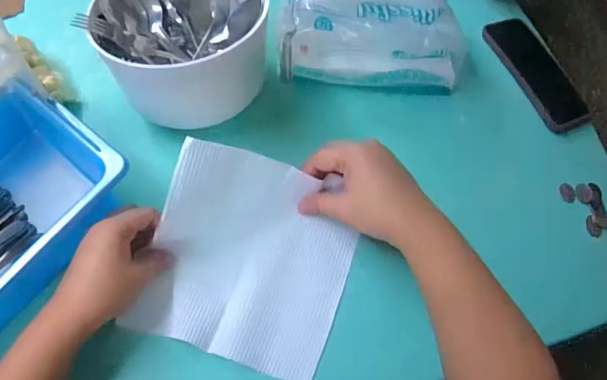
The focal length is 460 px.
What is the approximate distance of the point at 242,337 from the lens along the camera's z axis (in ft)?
1.249

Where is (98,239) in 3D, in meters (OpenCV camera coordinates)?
(-0.163, 0.039, 0.342)

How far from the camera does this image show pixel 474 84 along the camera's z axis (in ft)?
1.721

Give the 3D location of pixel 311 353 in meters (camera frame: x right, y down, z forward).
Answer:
(0.012, 0.138, 0.378)

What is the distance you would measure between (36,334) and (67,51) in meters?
0.412

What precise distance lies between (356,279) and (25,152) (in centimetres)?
38.6

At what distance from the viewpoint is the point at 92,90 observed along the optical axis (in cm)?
52.0

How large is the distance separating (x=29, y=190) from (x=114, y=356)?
8.52 inches

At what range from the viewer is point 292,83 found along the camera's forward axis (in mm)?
519

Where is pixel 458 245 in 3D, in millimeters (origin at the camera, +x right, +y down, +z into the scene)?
(135, 44, 377)

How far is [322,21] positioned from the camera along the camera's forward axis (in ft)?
1.428

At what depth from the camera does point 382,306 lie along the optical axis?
0.409 meters

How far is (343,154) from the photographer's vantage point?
39.1cm

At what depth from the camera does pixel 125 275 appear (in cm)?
34.7

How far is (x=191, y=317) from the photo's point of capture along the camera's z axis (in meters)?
0.383
